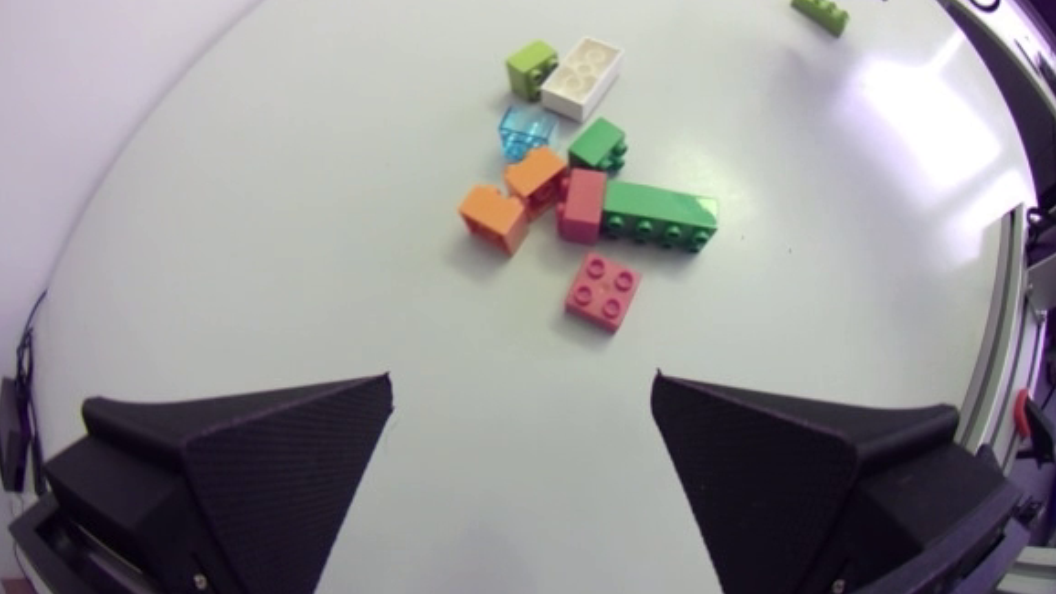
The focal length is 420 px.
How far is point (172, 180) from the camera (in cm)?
31.4
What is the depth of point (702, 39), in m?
0.279
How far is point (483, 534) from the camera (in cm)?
19.7
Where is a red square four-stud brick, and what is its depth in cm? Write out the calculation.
Position in the image: (603, 289)
Edges: (588, 320), (615, 264)
Size in the image = √((615 − 588)² + (320 − 264)²) = 62 px
True size ≈ 3.3 cm
Depth = focal length × true size ÷ size in the image = 420 × 3.3 ÷ 62 = 22.4 cm
